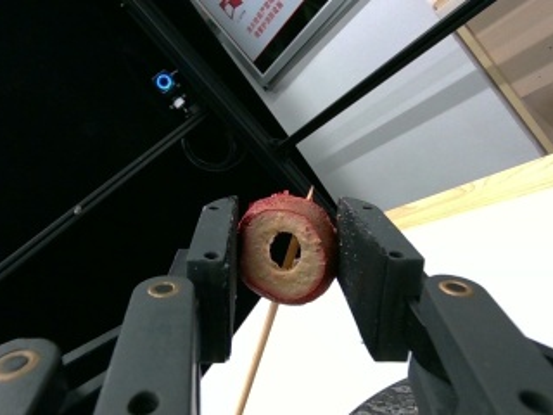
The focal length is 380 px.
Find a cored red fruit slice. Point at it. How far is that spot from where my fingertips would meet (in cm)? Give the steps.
Where the fingertips would meet: pixel (287, 229), depth ≈ 11.2 cm
Cored red fruit slice: pixel (282, 213), depth ≈ 10.4 cm
Forward = object depth - fingertip depth = 10.4 - 11.2 = -0.8 cm
Right of the fingertips ≈ -0.2 cm
Down from the fingertips ≈ -0.5 cm
Distance = √(forward² + right² + down²) = √((-0.8)² + (-0.2)² + (-0.5)²) = 1.0 cm
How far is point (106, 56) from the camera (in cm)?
147.4
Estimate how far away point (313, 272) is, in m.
0.104
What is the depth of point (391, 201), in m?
1.748
